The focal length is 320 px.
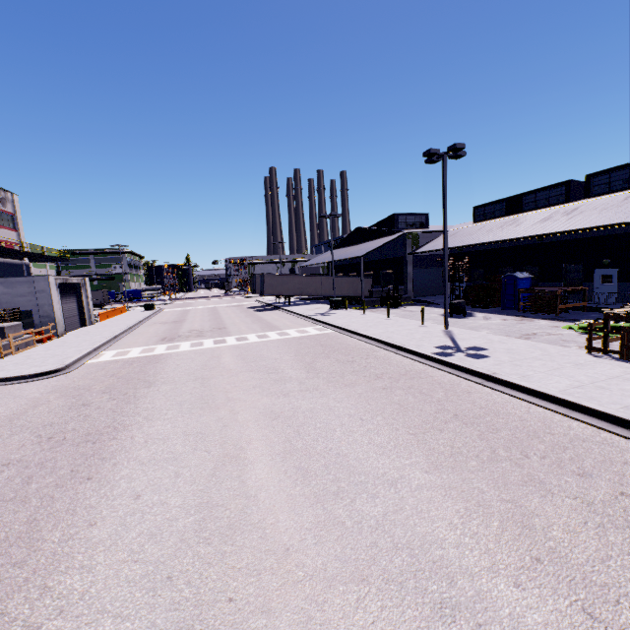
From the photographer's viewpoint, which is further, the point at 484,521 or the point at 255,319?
the point at 255,319

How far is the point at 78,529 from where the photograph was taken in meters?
5.16

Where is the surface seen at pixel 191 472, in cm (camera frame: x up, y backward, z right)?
(-325, -652, -256)

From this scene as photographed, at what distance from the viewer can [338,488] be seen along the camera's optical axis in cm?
573

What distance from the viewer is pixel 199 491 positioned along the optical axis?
589 centimetres

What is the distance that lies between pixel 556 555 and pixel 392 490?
2.32 metres

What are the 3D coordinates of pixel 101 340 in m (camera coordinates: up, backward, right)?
(-1.79, -22.52, -15.23)

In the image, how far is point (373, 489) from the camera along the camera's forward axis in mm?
5645

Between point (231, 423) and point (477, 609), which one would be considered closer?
point (477, 609)

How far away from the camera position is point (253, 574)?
4168 mm

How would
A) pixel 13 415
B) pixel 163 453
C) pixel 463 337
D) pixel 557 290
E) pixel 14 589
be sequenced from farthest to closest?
pixel 557 290
pixel 463 337
pixel 13 415
pixel 163 453
pixel 14 589

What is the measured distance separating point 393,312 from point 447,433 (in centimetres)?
2171

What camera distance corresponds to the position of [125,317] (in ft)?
126

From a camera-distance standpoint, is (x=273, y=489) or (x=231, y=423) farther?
(x=231, y=423)

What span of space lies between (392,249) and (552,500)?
3621cm

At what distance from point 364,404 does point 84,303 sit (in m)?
33.0

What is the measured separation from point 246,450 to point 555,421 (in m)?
7.42

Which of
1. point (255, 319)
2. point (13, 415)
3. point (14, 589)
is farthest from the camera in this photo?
point (255, 319)

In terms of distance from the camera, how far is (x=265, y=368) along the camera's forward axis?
539 inches

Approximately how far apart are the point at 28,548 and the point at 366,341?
1484 centimetres

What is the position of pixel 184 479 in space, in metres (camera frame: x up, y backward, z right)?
(-3.28, -6.27, -2.60)

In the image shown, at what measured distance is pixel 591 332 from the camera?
11883 mm

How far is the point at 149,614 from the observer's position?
3742 millimetres
